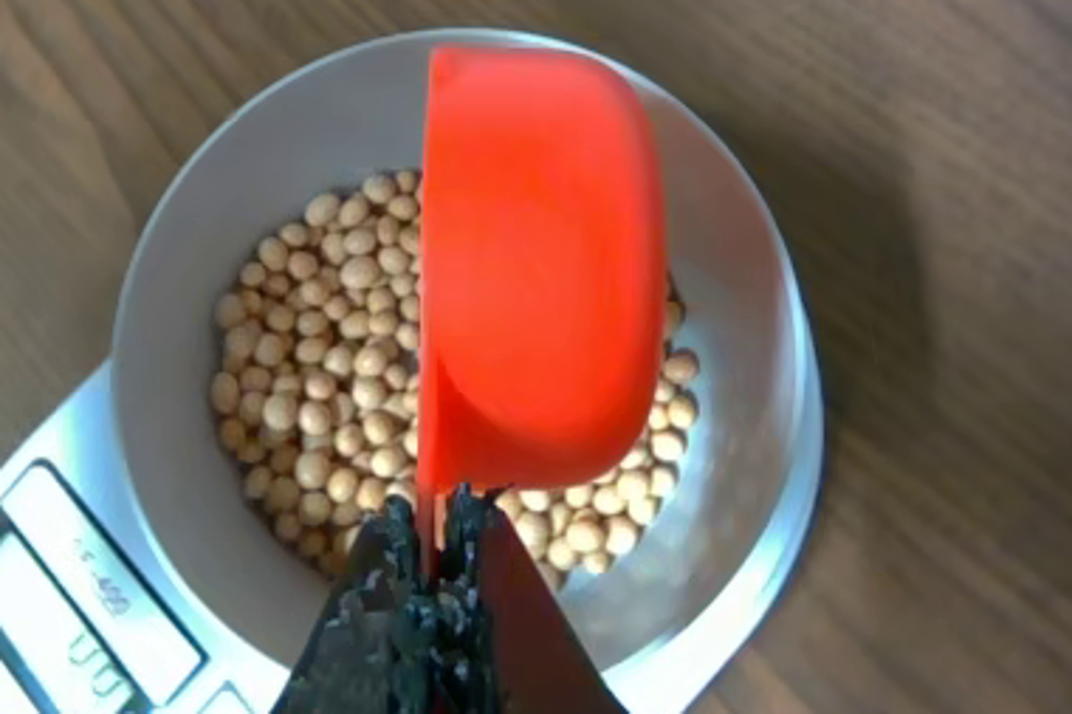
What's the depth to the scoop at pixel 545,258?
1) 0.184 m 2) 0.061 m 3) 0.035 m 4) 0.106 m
4
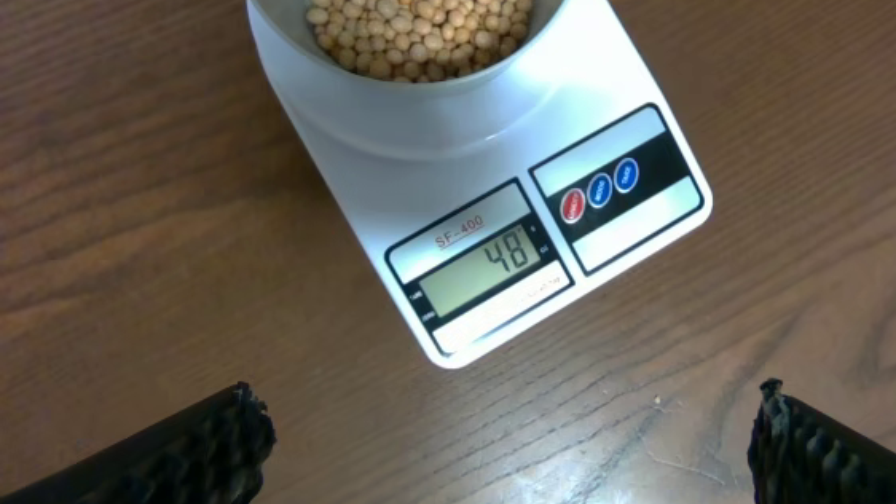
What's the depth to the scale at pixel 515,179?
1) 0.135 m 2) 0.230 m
2
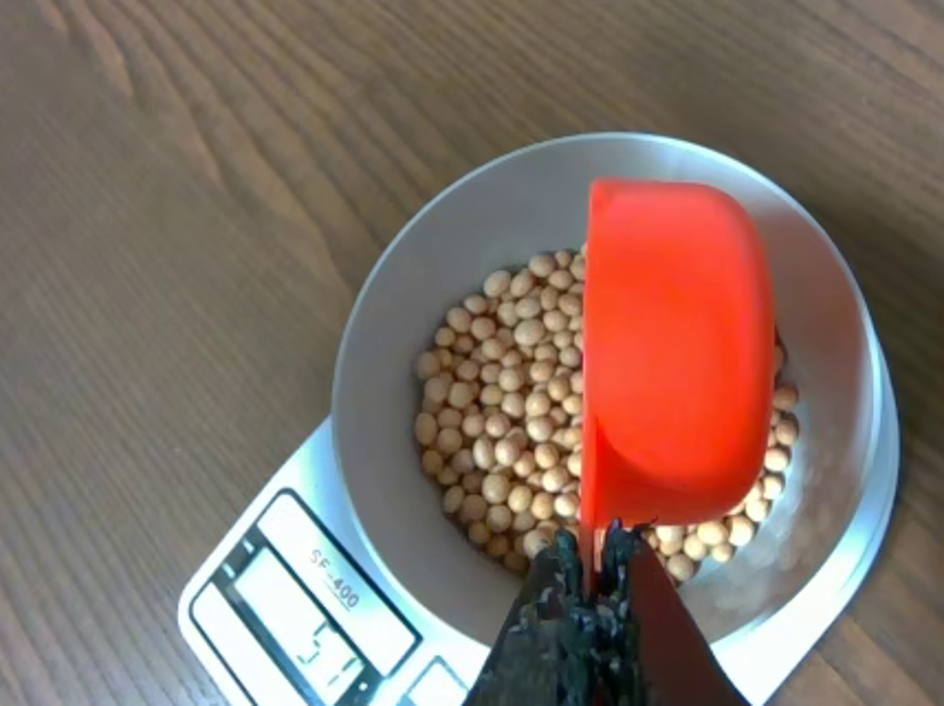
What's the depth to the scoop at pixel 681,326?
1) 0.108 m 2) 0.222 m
1
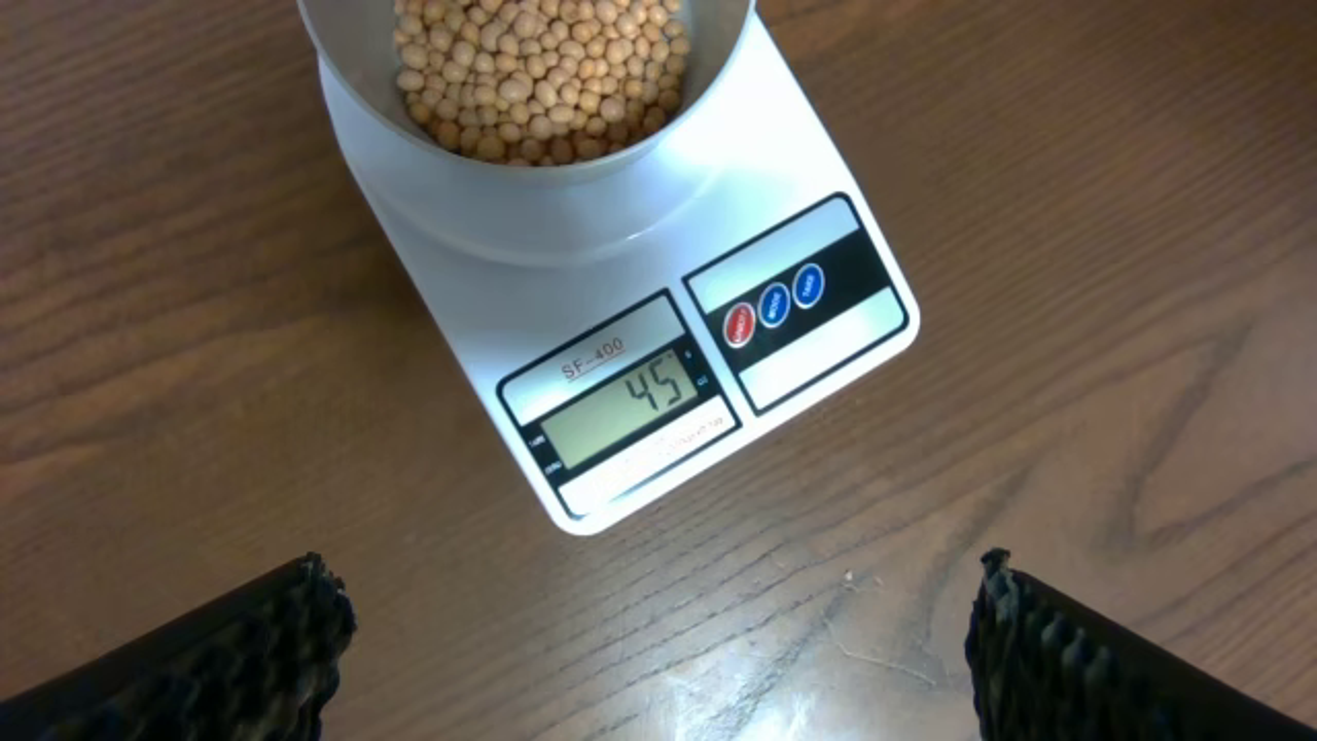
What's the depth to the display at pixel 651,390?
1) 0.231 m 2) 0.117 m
1
